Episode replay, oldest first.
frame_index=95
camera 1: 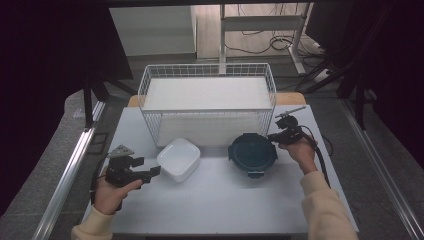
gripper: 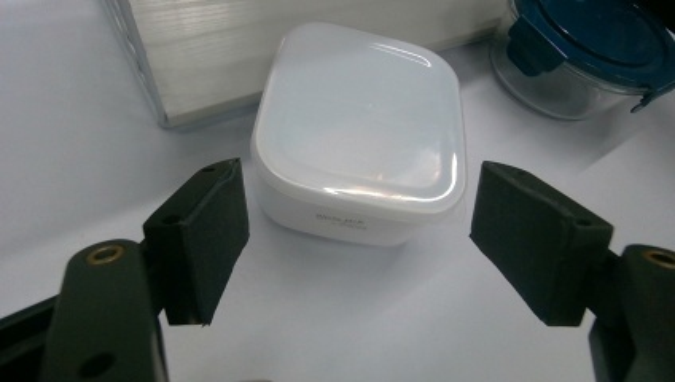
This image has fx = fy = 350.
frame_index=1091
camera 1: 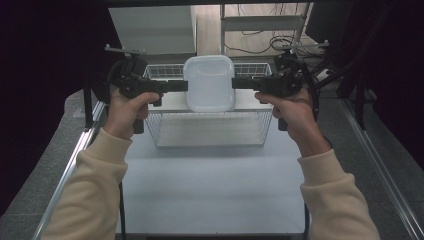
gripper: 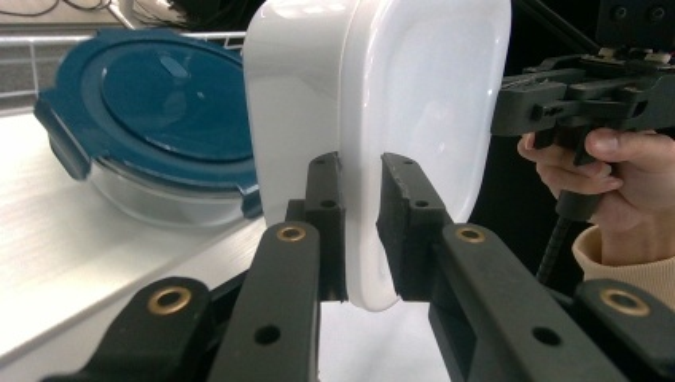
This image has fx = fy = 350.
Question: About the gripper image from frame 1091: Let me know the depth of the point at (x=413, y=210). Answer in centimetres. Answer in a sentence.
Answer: Relative to the camera, the point at (x=413, y=210) sits at a depth of 7.9 centimetres.

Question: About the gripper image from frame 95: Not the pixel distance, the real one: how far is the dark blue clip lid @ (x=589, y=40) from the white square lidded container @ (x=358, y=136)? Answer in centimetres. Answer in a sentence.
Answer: The real-world distance between the dark blue clip lid @ (x=589, y=40) and the white square lidded container @ (x=358, y=136) is approximately 22.0 centimetres.

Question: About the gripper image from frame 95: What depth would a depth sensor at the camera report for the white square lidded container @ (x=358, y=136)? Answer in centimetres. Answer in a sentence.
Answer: In camera coordinates, the white square lidded container @ (x=358, y=136) has a depth of 17.8 centimetres.

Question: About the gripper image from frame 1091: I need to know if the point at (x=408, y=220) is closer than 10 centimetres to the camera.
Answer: yes

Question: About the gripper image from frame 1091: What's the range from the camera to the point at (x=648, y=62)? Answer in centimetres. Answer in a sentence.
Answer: From the lens, the point at (x=648, y=62) is about 19.8 centimetres away.

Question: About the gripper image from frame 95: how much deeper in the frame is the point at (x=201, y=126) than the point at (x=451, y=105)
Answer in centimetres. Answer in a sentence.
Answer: The depth gap between the point at (x=451, y=105) and the farther point at (x=201, y=126) is 3.2 centimetres.

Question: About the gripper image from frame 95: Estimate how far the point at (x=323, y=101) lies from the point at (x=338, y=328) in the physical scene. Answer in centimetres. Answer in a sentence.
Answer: The segment joining the point at (x=338, y=328) and the point at (x=323, y=101) has a length of 12.4 centimetres.

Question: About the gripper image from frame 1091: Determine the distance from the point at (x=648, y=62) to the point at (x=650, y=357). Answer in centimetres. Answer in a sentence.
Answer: The point at (x=648, y=62) and the point at (x=650, y=357) sit about 22.3 centimetres from each other.

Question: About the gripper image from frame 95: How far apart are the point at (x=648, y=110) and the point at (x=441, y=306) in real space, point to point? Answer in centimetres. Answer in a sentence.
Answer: A string stretched from the point at (x=648, y=110) to the point at (x=441, y=306) would measure 34.6 centimetres.

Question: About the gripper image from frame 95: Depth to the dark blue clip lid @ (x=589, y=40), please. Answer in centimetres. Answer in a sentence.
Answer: The distance between the lens and the dark blue clip lid @ (x=589, y=40) is 26.3 centimetres.

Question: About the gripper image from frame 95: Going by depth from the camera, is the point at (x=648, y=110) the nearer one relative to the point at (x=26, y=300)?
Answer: no

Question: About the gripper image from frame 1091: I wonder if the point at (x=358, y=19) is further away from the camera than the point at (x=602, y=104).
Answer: no

